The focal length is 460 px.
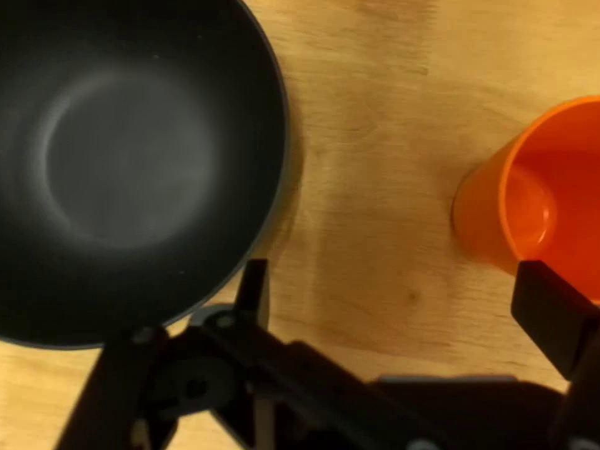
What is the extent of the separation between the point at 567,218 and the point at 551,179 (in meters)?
0.023

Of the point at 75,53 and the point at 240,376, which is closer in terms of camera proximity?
the point at 240,376

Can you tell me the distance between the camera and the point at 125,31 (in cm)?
23.9

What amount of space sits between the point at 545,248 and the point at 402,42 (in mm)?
141

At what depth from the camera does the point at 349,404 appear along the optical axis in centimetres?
7.9

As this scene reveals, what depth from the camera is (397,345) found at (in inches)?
10.03

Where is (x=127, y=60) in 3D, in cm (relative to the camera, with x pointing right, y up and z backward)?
(-9.4, 8.9, -25.2)

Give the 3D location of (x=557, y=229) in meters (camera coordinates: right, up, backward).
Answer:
(0.141, -0.003, -0.249)

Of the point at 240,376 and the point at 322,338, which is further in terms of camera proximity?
the point at 322,338

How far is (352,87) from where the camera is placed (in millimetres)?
259

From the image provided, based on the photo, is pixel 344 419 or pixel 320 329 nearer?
pixel 344 419

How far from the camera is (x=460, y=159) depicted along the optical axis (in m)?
0.258

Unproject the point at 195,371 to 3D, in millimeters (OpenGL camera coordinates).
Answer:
(-25, -36, -112)

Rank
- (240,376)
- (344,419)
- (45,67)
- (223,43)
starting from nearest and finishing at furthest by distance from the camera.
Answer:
1. (344,419)
2. (240,376)
3. (223,43)
4. (45,67)

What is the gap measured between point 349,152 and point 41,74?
0.167 meters

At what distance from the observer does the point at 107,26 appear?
0.236 metres

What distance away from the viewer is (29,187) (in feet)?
0.817

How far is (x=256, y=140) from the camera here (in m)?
0.224

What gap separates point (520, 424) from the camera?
0.272 feet

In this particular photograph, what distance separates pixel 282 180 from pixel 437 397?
11.5cm

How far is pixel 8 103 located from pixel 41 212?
0.058 meters

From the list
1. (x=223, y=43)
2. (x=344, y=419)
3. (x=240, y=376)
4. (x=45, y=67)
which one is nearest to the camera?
(x=344, y=419)

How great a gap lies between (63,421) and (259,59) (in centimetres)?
22.0
